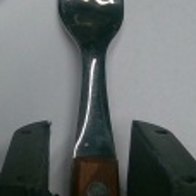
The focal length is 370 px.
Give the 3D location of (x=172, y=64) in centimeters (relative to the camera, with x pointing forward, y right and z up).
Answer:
(13.7, 2.6, 1.2)

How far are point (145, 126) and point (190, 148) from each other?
3.3cm

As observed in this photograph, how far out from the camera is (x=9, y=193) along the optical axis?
6.8 cm

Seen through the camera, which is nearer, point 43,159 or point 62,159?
point 43,159

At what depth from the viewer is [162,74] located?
0.134 metres

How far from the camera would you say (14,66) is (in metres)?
0.127

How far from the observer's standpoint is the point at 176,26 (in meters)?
0.145

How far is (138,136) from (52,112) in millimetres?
38

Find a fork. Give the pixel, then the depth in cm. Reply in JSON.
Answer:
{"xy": [93, 181], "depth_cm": 9.1}

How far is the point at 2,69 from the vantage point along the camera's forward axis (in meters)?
0.126

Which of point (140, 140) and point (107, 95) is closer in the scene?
point (140, 140)

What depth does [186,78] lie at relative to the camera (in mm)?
135

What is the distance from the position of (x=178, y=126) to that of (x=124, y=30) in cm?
4.1

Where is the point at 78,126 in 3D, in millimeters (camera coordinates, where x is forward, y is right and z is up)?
(115, -6, -9)

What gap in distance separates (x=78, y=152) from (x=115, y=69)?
0.144ft

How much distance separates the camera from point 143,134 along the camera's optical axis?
0.300 ft

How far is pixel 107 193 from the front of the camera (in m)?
0.090
